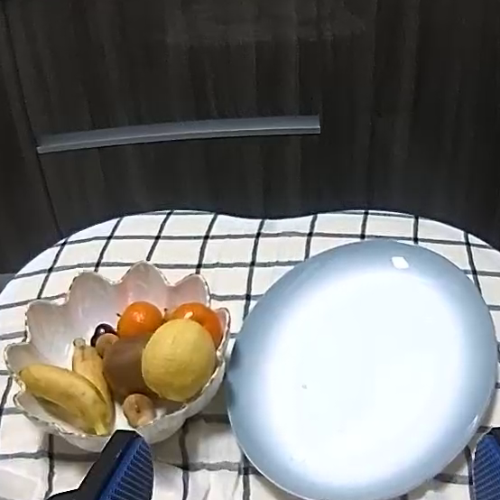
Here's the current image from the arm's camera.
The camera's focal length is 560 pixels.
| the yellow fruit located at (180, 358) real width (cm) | 5 |
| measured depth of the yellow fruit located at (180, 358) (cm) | 39 |
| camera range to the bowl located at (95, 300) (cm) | 50 |
